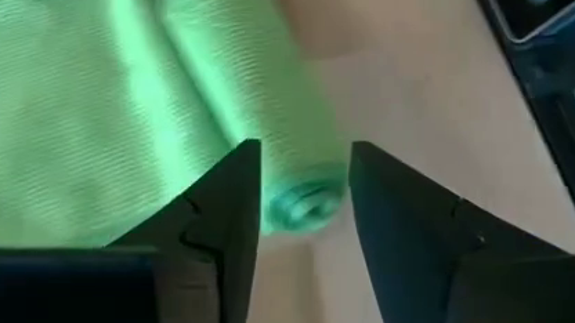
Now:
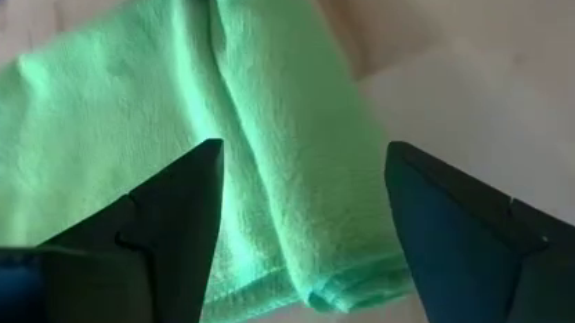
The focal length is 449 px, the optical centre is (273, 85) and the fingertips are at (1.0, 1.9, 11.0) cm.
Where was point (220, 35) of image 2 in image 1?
out of view
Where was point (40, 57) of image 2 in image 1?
out of view
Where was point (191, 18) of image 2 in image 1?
out of view
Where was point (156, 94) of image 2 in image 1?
[83, 27]
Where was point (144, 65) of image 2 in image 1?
out of view
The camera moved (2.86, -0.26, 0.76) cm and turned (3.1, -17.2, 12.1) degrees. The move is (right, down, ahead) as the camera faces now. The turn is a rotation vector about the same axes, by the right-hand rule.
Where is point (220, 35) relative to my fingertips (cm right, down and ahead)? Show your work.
Same point in image 1: out of view, so can't triangulate
Estimated depth ≈ 19.2 cm
Right of the camera = (x − centre x) × depth ÷ focal length = (220 − 273) × 19.2 ÷ 449 = -2.3 cm
Down from the camera = (y − centre y) × depth ÷ focal length = (35 − 85) × 19.2 ÷ 449 = -2.1 cm
Offset = (right, down, depth) − fingertips = (-2.3, -2.1, 19.2) − (1.0, 1.9, 11.0) = (-3.3, -4.0, 8.2) cm
Between the fingers? no
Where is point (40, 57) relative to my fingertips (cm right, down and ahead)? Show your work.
Same point in image 1: out of view, so can't triangulate
Estimated depth ≈ 23.3 cm
Right of the camera = (x − centre x) × depth ÷ focal length = (40 − 273) × 23.3 ÷ 449 = -12.1 cm
Down from the camera = (y − centre y) × depth ÷ focal length = (57 − 85) × 23.3 ÷ 449 = -1.5 cm
Offset = (right, down, depth) − fingertips = (-12.1, -1.5, 23.3) − (1.0, 1.9, 11.0) = (-13.1, -3.4, 12.3) cm
Between the fingers? no
